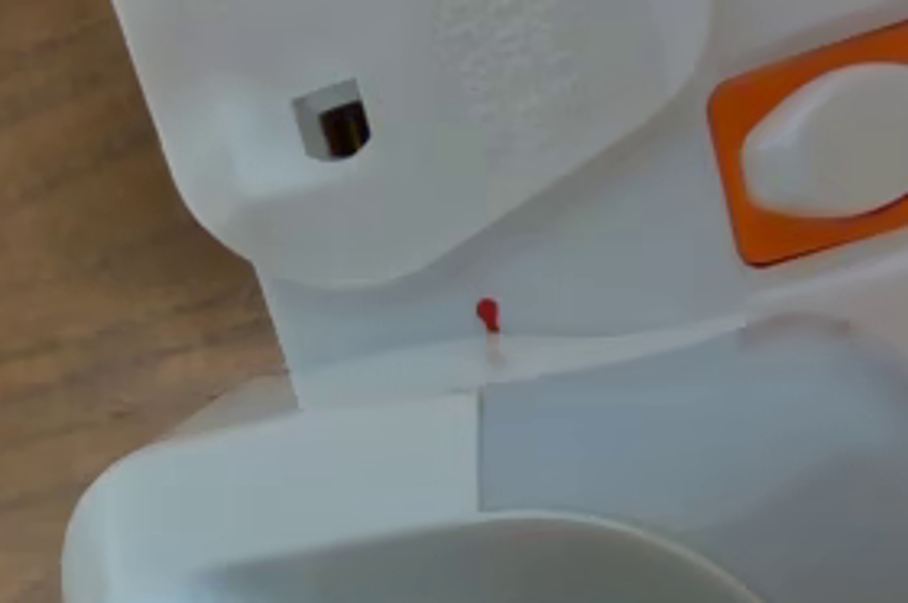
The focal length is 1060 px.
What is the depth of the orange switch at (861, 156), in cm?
8.2
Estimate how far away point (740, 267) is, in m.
0.087
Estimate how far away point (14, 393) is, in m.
0.146
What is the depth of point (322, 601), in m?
0.071
